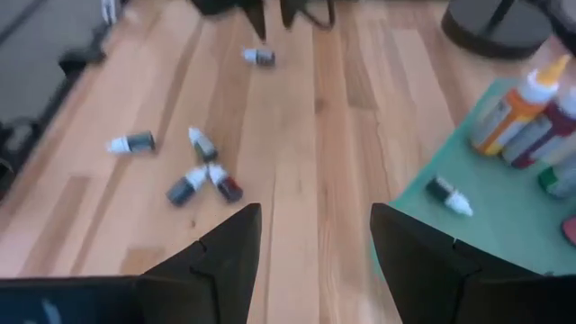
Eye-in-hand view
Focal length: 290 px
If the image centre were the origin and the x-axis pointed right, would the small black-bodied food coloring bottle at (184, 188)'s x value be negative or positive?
Negative.
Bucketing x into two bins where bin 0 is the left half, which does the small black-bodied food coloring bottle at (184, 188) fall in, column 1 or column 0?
Column 0.
